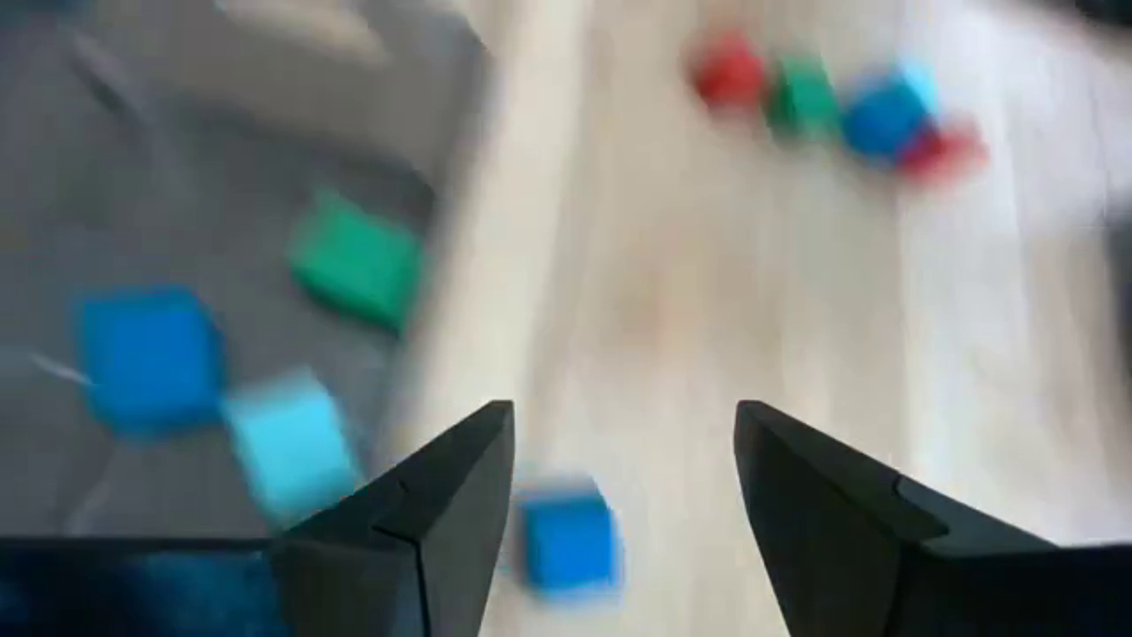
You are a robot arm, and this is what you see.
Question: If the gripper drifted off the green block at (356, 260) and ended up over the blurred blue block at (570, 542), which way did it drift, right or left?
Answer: right

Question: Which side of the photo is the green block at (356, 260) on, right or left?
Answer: left

